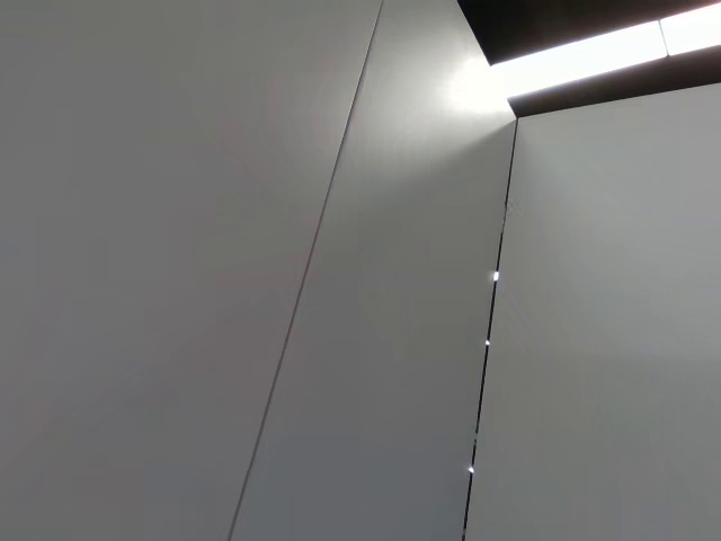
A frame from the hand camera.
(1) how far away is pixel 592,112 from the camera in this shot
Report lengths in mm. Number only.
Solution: 1047
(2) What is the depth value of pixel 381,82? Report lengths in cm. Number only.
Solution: 73.2
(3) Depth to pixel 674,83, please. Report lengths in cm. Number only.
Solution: 264.5
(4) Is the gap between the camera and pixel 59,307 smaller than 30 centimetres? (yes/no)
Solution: No.
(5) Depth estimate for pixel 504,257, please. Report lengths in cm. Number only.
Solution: 101.9
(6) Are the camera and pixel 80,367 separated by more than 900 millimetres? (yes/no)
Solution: No.
